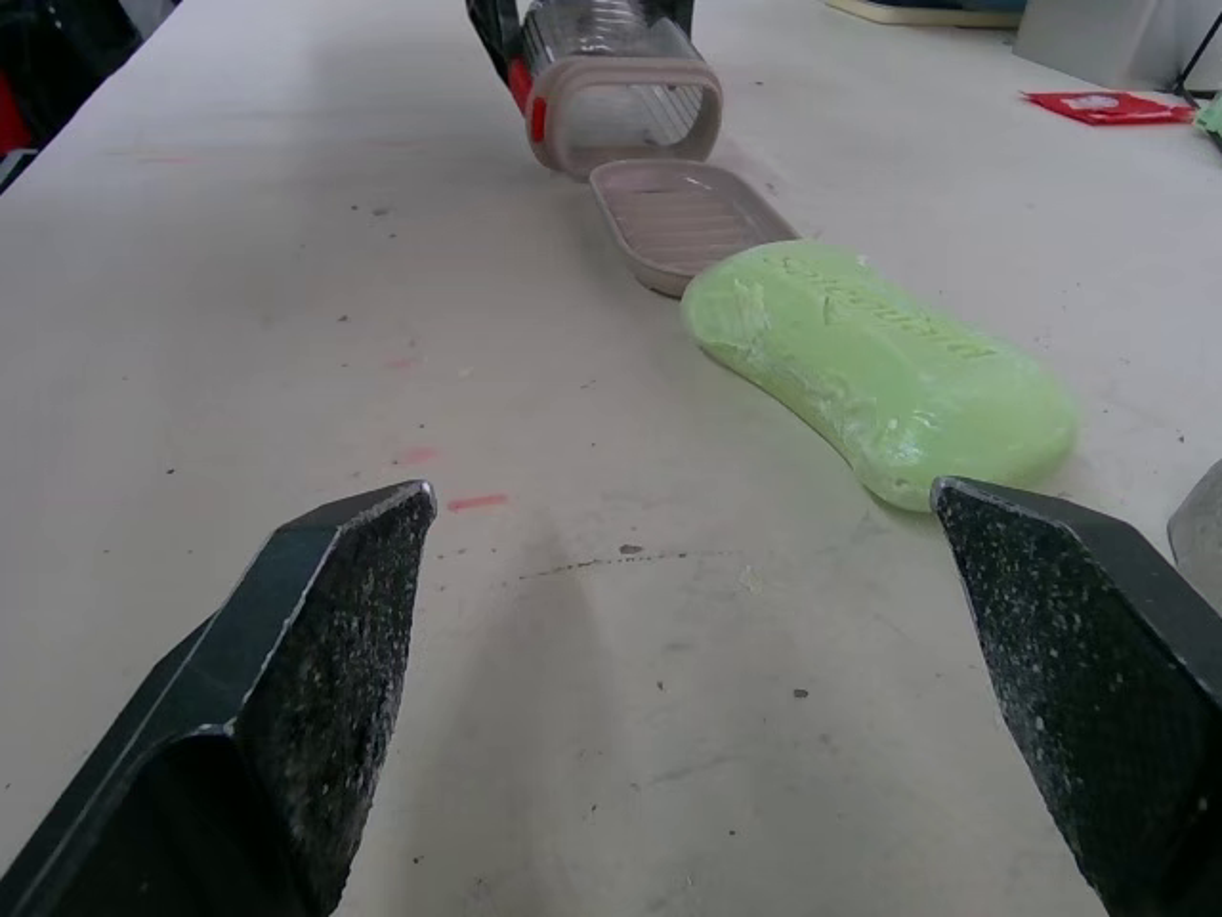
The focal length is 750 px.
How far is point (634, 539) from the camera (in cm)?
13.6
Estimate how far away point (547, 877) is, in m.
0.090
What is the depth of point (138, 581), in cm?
12.2
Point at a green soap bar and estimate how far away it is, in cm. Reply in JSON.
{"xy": [913, 396], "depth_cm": 14.5}
